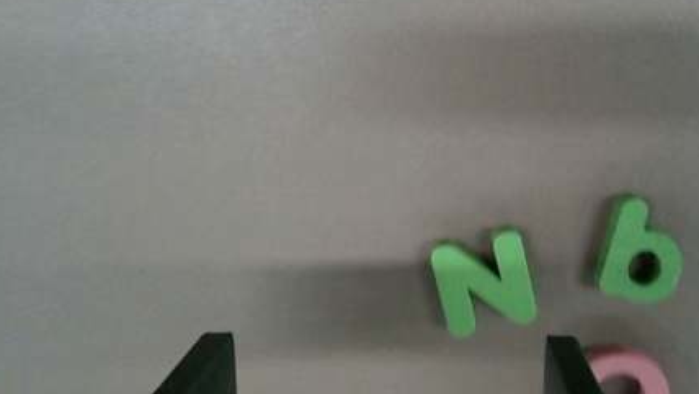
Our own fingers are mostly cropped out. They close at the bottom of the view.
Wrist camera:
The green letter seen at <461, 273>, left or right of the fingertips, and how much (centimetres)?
Around 2.1 centimetres to the right.
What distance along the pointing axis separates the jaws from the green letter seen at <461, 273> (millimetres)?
Estimated 43 millimetres.
